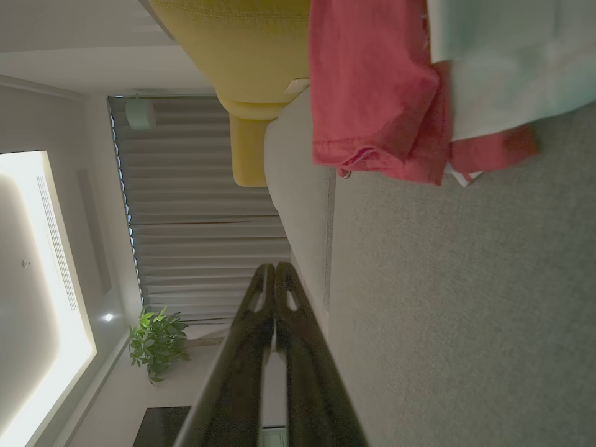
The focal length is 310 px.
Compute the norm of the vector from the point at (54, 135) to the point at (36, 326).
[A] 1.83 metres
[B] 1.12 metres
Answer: [A]
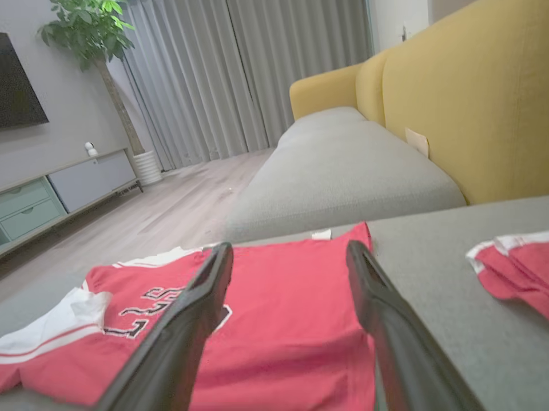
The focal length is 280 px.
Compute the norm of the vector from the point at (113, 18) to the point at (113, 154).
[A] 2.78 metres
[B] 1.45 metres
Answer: [B]
